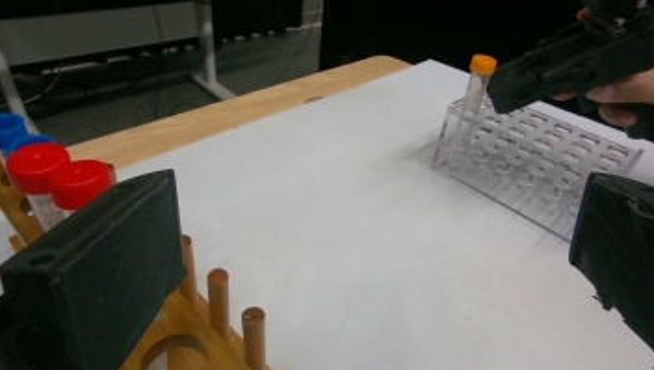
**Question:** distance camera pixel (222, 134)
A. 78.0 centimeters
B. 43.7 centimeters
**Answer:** B. 43.7 centimeters

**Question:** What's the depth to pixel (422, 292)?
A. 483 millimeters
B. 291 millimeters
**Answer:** B. 291 millimeters

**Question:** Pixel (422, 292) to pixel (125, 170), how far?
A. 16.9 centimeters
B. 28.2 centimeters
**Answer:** B. 28.2 centimeters

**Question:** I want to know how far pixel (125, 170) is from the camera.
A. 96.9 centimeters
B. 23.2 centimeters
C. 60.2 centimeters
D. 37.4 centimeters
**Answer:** D. 37.4 centimeters

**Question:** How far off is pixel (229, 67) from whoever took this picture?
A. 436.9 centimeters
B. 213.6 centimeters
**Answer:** B. 213.6 centimeters

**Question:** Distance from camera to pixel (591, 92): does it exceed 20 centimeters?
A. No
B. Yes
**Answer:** B. Yes

